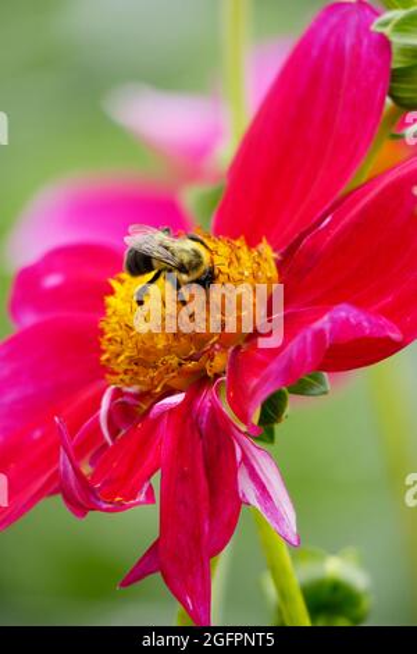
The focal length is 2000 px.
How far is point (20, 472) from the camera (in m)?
0.320
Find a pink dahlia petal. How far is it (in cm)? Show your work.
Pixel: (186, 512)
Edge pixels: (192, 387), (198, 624)
Span in the image = sqrt((198 - 192)^2 + (624 - 387)^2) = 237 px
Actual span: about 3.4 cm
Distance from the camera = focal length * actual span / span in the image = 2000 * 3.4 / 237 = 28.7 cm
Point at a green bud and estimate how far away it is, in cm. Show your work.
Pixel: (330, 587)
Edge pixels: (266, 576), (370, 603)
Span in the image = sqrt((370 - 266)^2 + (603 - 576)^2) = 107 px
Actual span: about 1.7 cm
Distance from the camera = focal length * actual span / span in the image = 2000 * 1.7 / 107 = 31.8 cm
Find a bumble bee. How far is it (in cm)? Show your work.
Pixel: (167, 256)
Edge pixels: (128, 248), (211, 266)
Span in the image = sqrt((211 - 128)^2 + (266 - 248)^2) = 85 px
Actual span: about 1.3 cm
Distance from the camera = focal length * actual span / span in the image = 2000 * 1.3 / 85 = 30.6 cm
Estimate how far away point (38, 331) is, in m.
0.340
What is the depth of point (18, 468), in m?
0.321
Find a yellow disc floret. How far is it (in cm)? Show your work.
Pixel: (180, 345)
Edge pixels: (107, 376), (273, 253)
Span in the image = sqrt((273 - 107)^2 + (376 - 253)^2) = 207 px
Actual span: about 3.3 cm
Distance from the camera = focal length * actual span / span in the image = 2000 * 3.3 / 207 = 31.9 cm
